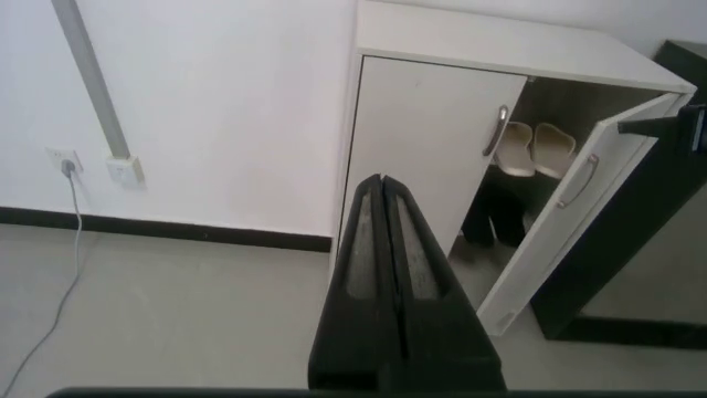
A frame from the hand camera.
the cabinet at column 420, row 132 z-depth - 22.7in
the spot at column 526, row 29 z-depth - 26.3in
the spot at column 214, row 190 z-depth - 40.3in
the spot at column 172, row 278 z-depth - 41.7in
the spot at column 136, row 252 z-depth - 43.2in
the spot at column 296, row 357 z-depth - 37.1in
